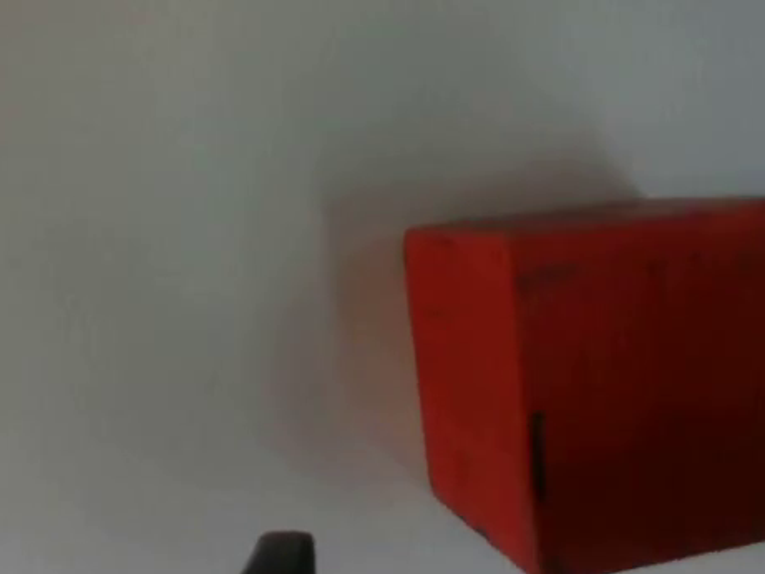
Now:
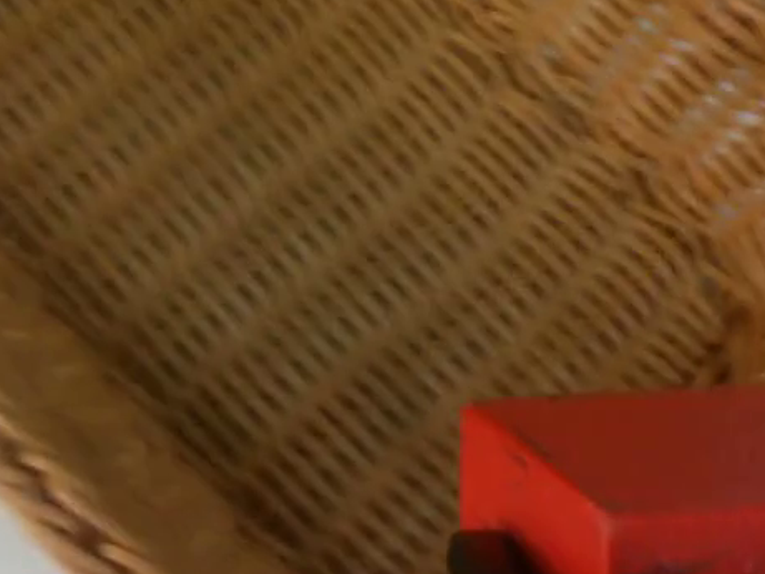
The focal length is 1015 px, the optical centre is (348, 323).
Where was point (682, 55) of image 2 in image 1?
out of view
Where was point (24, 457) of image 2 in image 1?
out of view
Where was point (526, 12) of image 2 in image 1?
out of view
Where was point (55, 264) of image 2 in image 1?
out of view
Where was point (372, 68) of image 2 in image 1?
out of view
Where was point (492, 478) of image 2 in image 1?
moved
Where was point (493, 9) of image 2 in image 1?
out of view
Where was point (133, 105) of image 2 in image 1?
out of view
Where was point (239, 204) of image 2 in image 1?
out of view
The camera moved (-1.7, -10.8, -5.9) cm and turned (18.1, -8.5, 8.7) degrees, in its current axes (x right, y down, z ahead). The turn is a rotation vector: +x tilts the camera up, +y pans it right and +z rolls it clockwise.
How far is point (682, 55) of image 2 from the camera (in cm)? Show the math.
In image 1: out of view, so can't triangulate
Depth ~ 24.1 cm
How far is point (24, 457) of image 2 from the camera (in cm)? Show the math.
In image 1: out of view, so can't triangulate
Depth ~ 18.9 cm
